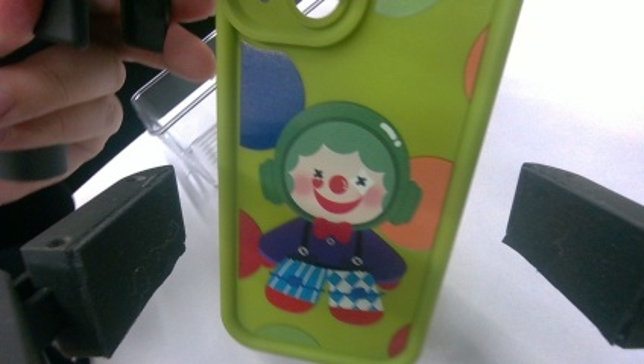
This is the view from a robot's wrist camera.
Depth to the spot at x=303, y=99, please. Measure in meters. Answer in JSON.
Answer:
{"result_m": 0.088}
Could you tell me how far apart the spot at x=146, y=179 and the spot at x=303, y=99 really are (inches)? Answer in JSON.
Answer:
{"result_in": 1.7}
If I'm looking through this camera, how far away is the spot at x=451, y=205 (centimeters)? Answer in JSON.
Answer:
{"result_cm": 9.0}
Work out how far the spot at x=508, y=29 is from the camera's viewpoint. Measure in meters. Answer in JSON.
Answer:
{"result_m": 0.075}
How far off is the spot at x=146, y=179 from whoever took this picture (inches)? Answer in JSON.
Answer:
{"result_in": 3.1}
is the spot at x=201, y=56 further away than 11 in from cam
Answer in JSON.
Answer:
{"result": false}
